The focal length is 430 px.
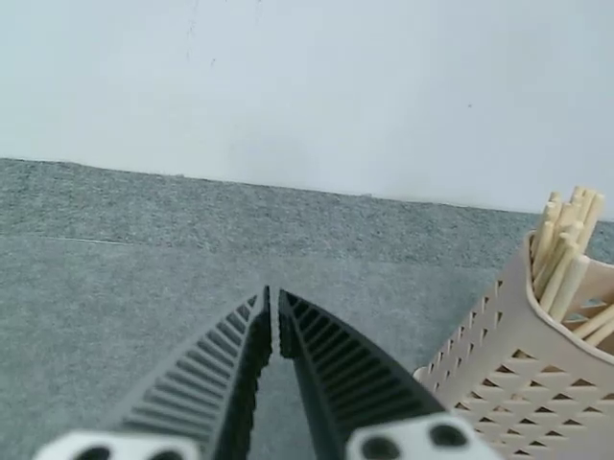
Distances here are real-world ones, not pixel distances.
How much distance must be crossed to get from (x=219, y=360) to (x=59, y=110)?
389 mm

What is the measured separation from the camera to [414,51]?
0.411 m

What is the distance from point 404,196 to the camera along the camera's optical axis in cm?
53.6

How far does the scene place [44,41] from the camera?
0.356m

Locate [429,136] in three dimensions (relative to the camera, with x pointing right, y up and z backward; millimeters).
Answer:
(137, 104, -479)

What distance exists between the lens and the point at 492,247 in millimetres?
505

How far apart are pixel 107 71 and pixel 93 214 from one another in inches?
4.98

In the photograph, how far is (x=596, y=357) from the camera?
0.199 meters

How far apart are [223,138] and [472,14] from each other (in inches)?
10.29

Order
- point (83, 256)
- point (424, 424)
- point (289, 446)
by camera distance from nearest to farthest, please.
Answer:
point (424, 424)
point (289, 446)
point (83, 256)

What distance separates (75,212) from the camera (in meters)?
0.387

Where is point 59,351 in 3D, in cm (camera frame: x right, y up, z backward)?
(-16.7, -8.2, -29.4)

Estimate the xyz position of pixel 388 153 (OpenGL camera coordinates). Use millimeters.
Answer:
(93, 87, -487)

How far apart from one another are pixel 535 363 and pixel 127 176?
390 millimetres

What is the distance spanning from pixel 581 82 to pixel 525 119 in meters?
0.064

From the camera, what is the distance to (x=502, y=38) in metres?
0.415

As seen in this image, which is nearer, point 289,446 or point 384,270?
point 289,446

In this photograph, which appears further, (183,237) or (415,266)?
(415,266)

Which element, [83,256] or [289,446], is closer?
[289,446]

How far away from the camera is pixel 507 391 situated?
0.240 meters

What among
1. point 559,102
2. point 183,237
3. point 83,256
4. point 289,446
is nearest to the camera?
point 289,446

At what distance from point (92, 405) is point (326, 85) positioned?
0.330 meters

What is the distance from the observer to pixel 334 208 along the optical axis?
0.486m
